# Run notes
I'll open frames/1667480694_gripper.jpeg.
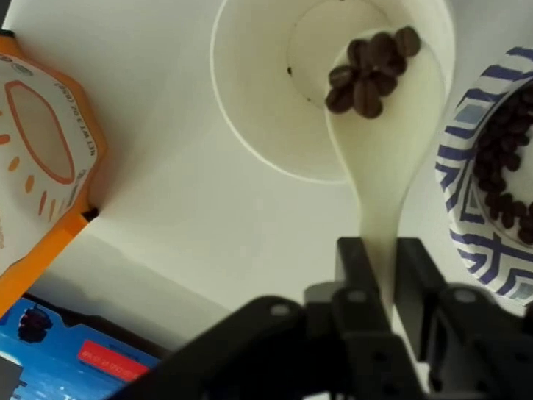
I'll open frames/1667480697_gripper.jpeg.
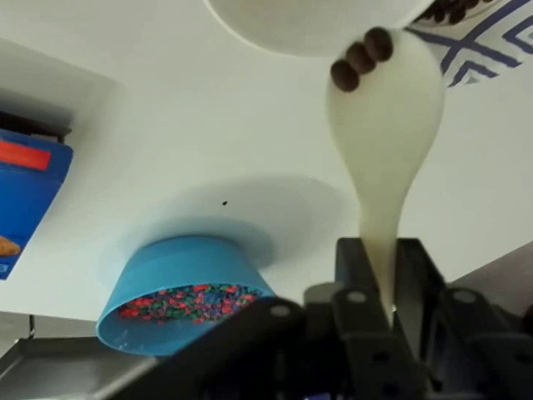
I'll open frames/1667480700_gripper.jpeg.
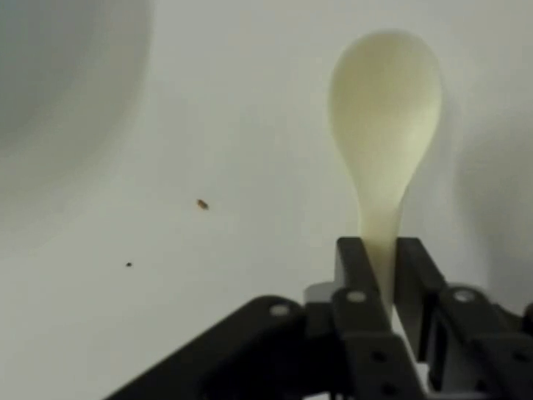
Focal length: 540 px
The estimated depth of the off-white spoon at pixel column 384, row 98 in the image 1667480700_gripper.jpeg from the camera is 17.3 cm.
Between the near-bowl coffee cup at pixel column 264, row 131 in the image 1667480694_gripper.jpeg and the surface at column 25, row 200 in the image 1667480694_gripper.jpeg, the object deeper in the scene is the surface at column 25, row 200 in the image 1667480694_gripper.jpeg.
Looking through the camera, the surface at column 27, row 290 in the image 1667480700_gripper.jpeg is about 24.3 cm away.
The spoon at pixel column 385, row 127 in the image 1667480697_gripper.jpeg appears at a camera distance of 17.2 cm.
